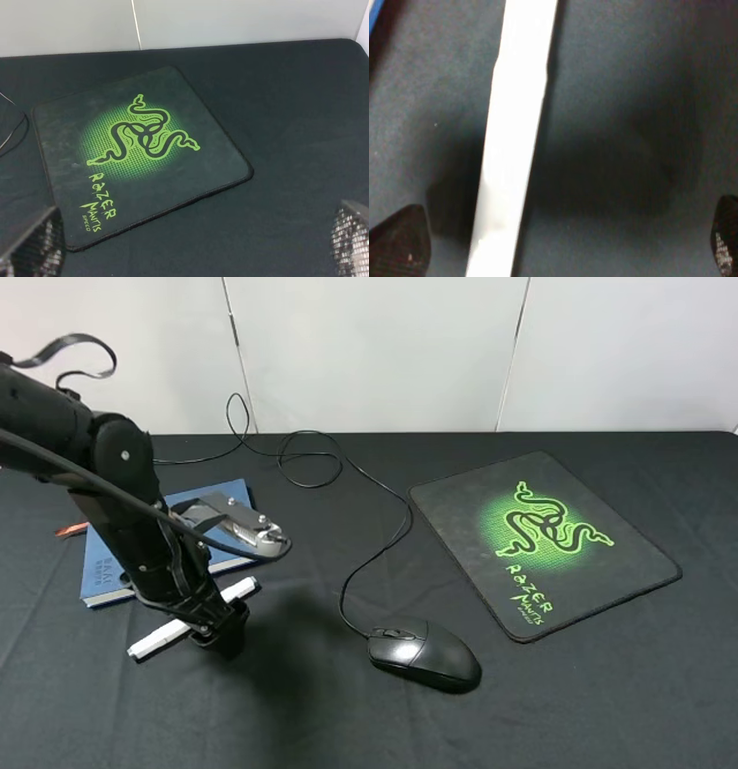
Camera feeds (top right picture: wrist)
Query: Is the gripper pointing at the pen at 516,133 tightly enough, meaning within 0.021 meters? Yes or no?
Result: No
